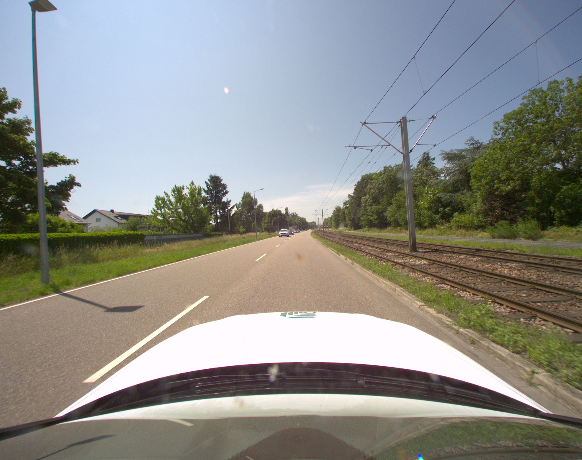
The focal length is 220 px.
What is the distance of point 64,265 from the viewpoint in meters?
10.3

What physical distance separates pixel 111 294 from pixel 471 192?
28196 mm

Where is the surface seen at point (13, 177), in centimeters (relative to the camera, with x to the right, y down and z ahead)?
(-1298, -243, 1055)

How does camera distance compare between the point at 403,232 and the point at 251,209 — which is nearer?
the point at 403,232

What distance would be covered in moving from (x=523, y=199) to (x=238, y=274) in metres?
25.0

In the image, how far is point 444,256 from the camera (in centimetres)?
964

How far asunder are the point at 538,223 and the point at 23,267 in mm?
28192

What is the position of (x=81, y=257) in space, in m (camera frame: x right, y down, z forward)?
(-10.63, 1.37, 11.45)

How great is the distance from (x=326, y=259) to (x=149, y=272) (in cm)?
750

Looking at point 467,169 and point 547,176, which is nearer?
point 547,176

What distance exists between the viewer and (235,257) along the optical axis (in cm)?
1270

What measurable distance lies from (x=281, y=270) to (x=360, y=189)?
56392mm

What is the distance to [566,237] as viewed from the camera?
525 inches

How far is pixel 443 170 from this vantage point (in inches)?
1047

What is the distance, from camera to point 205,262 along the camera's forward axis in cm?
1101

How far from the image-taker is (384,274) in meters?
6.49

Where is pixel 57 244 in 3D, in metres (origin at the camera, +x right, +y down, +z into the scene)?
(-17.77, 1.11, 17.19)

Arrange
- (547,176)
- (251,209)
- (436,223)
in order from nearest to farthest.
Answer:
(547,176), (436,223), (251,209)

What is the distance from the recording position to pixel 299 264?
375 inches

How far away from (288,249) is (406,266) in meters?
9.58

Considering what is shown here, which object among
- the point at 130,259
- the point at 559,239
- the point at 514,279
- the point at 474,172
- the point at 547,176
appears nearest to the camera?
the point at 514,279

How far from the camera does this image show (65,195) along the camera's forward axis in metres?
13.1

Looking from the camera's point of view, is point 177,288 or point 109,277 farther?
point 109,277
